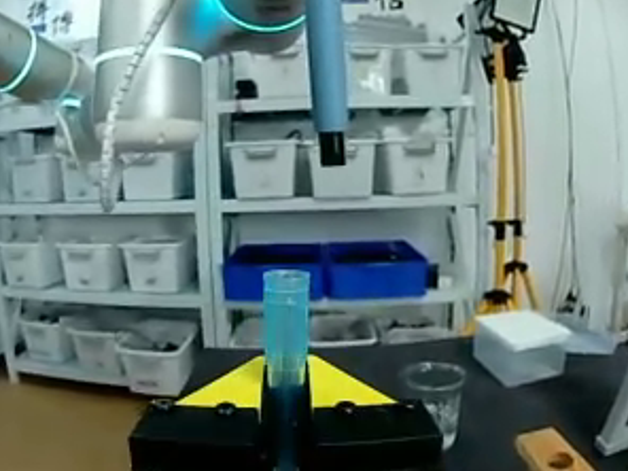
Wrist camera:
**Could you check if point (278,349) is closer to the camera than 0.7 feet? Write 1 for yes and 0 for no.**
1

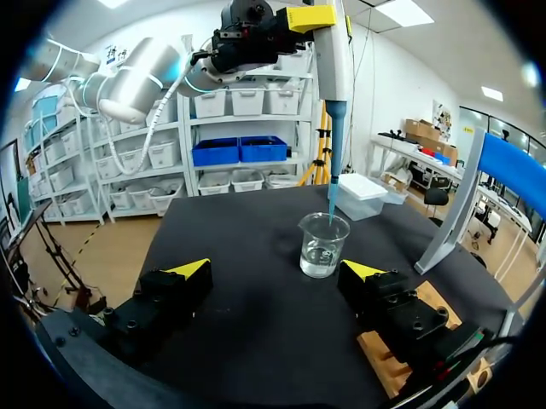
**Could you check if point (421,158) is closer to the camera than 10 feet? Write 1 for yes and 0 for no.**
1

